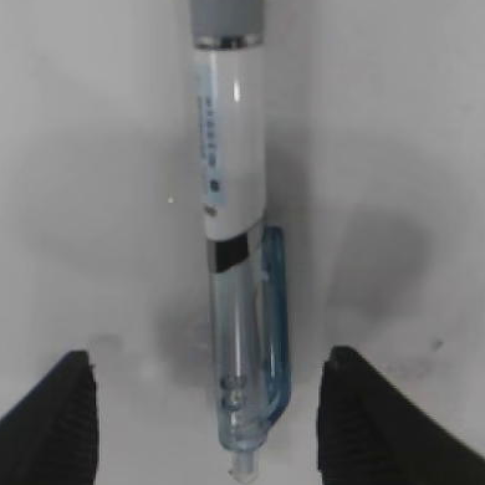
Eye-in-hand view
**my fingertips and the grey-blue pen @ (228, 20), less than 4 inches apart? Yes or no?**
Yes.

